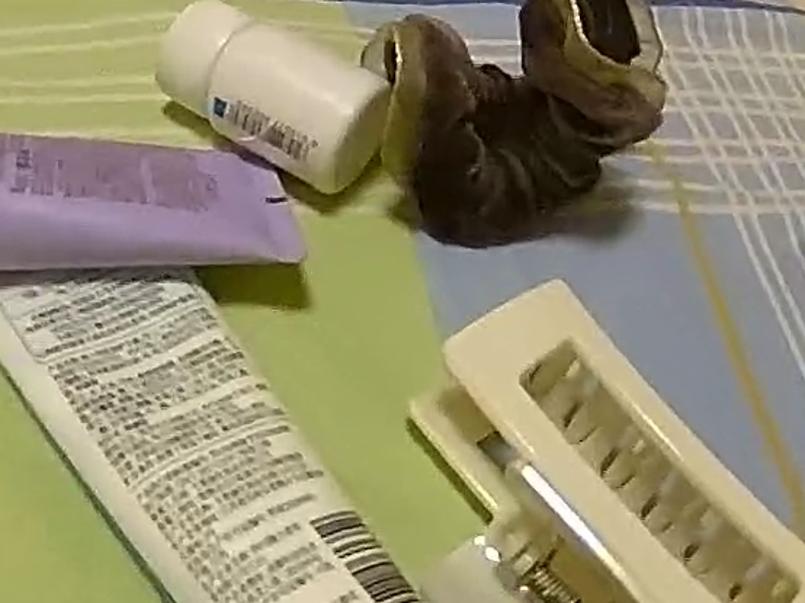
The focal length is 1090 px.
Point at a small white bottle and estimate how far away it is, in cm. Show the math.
Pixel: (269, 93)
Edge pixels: (167, 32), (380, 148)
Span in the image = √((380 - 167)² + (148 - 32)²) = 243 px
Physical span ≈ 5.2 cm
Distance = focal length · physical span / span in the image = 1090 · 5.2 / 243 = 23.3 cm
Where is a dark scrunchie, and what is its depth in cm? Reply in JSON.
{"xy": [525, 100], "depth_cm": 21.5}
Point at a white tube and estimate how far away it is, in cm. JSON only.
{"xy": [218, 522], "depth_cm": 16.9}
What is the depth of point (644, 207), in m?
0.242
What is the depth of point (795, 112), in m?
0.270
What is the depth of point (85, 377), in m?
0.190
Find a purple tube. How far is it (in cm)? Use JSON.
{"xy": [2, 204], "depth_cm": 19.4}
